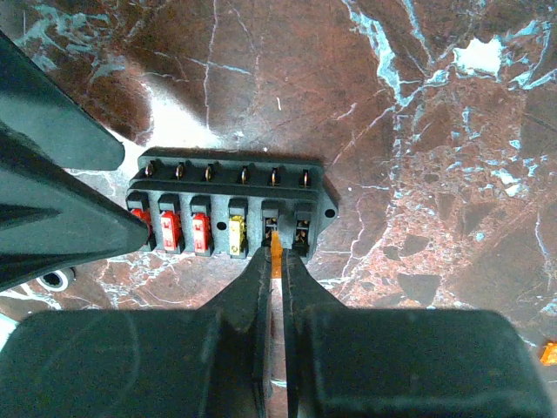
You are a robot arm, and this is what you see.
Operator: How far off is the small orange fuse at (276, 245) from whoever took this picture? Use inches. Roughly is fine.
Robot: 6 inches
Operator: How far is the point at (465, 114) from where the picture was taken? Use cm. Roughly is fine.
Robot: 16 centimetres
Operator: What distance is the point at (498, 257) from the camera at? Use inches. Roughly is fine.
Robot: 8 inches
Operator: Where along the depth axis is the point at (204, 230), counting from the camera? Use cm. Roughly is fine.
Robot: 16 centimetres
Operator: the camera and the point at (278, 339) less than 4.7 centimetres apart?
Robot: no
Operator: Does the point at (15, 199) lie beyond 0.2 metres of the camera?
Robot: no
